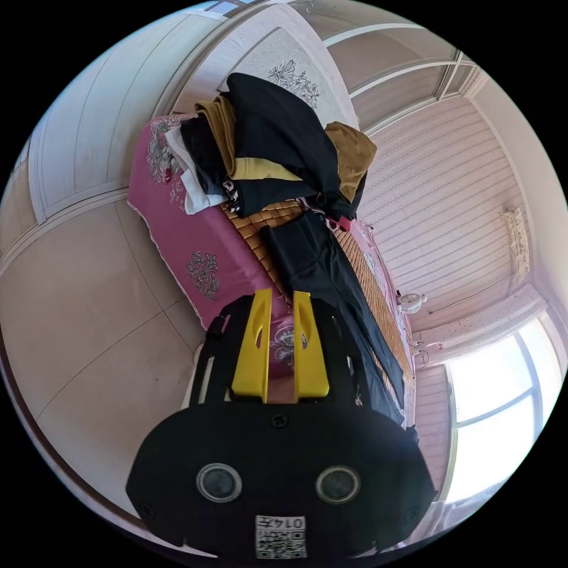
distance camera to the point at (313, 347): 0.079 m
camera distance the point at (409, 210) minus the point at (387, 393): 0.975 m
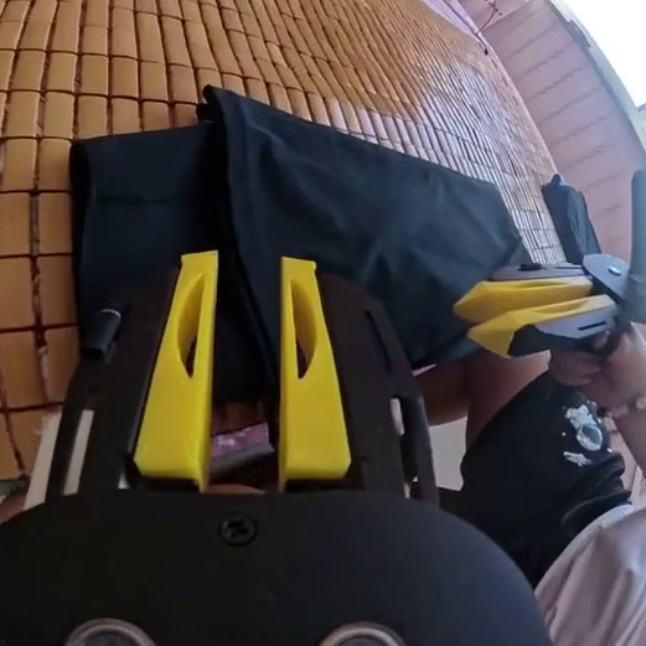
distance camera to the point at (327, 83): 0.322 m
camera distance the point at (197, 98) minus the point at (72, 93): 0.061 m
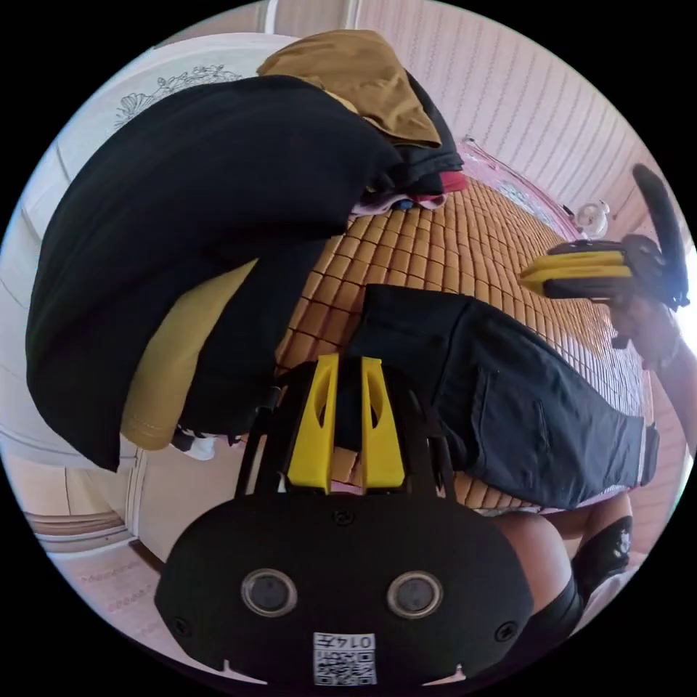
distance camera to the point at (299, 382): 0.097 m
